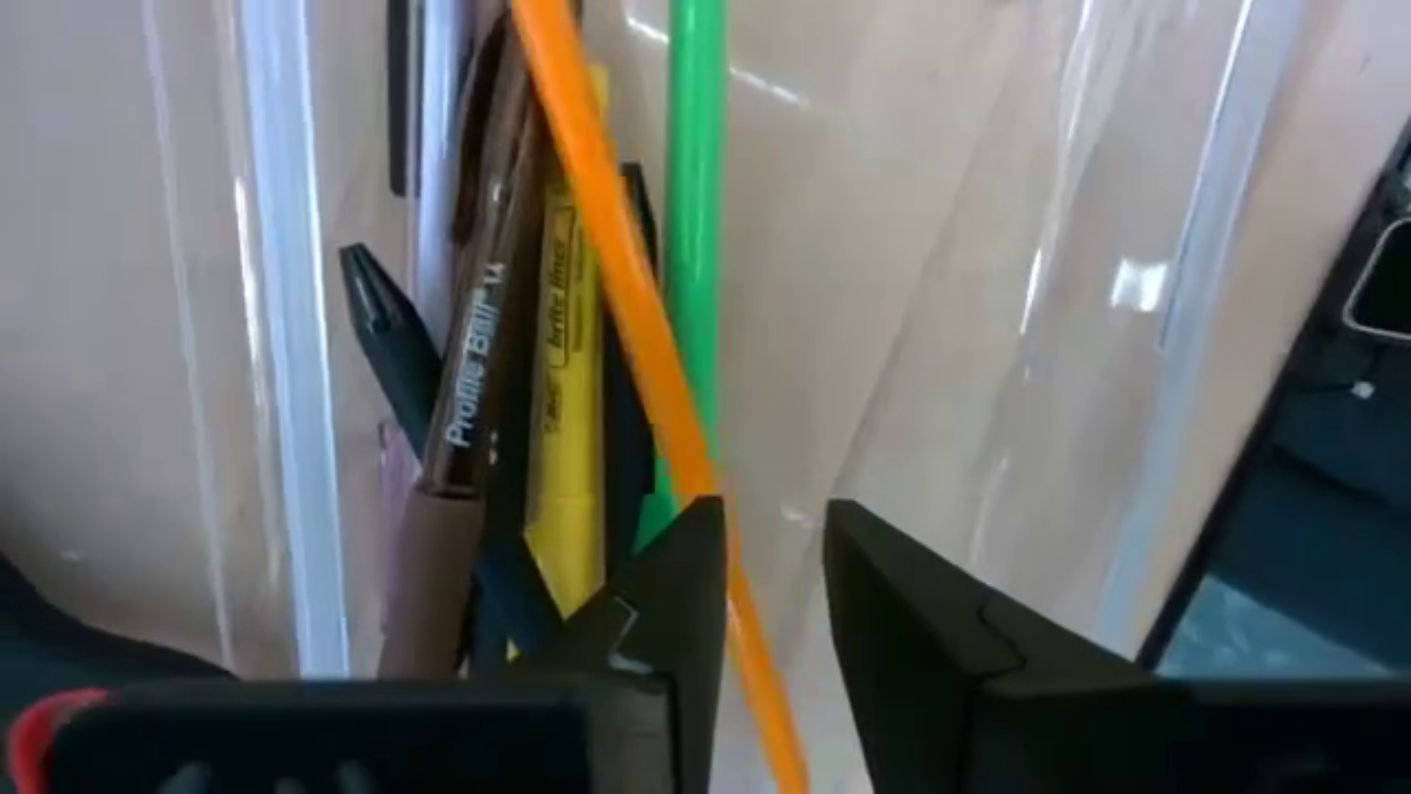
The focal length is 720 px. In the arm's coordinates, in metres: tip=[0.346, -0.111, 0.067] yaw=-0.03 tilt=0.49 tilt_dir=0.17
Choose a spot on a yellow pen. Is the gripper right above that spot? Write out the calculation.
Yellow pen: pixel (576, 338)
Where the gripper would land: (628, 427)
Error right in the picture ≈ -0.021 m
Error up in the picture ≈ 0.026 m
Picture right, in the arm's axes = (cos(yaw), sin(yaw)) = (cos(-0.03), sin(-0.03)) = (1.000, -0.030)
Picture up, in the arm's axes = (-sin(yaw), cos(yaw)) = (0.030, 1.000)
Move = error right × picture right + error up × picture up = -0.021 × (1.000, -0.030) + 0.026 × (0.030, 1.000) = (-0.020, 0.027) m
New position = tip + move = (0.346, -0.111) + (-0.020, 0.027) = (0.326, -0.084) m
Distance to move = √((-0.020)² + 0.027²) = 0.034 m
Lined up (within 0.02 m)? 0.034 ≥ 0.02, so no
